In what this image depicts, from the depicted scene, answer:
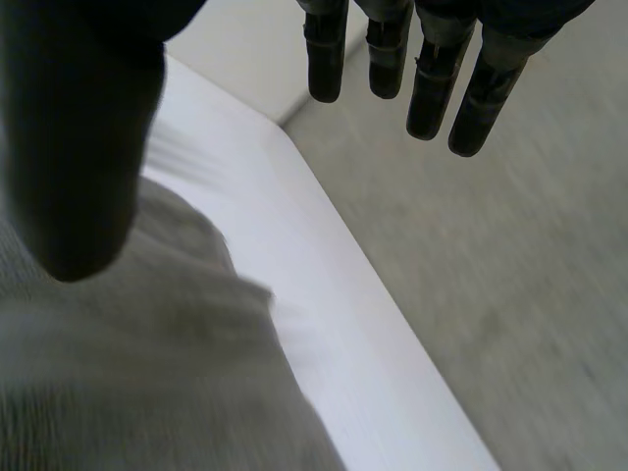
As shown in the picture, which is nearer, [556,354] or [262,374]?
[262,374]

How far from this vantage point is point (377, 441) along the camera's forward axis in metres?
0.352

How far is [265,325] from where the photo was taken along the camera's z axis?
13.46 inches

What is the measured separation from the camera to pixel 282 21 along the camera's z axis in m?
0.704

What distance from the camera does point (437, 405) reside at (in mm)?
502

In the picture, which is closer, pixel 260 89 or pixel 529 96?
pixel 529 96

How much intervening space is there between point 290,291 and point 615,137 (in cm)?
48.0

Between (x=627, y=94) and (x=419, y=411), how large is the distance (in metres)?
0.498

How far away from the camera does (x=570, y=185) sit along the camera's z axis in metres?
0.534

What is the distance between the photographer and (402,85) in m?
0.723

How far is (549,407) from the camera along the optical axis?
0.501 metres

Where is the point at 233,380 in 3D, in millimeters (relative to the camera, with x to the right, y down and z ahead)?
(-54, 104, 271)

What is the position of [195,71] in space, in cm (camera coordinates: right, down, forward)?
(-20.7, -29.0, 69.3)

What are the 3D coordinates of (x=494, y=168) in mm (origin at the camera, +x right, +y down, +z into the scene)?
(286, -100, 599)

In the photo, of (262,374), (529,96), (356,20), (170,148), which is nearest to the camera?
(262,374)

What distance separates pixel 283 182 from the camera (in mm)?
636

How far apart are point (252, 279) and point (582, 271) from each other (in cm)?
43.7

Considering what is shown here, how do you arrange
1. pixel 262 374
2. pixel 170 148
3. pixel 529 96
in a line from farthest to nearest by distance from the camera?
pixel 529 96 → pixel 170 148 → pixel 262 374

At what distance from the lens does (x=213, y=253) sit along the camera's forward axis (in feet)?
1.168

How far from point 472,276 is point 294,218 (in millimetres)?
285

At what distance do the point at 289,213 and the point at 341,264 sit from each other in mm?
109

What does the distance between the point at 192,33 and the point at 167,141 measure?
310 mm
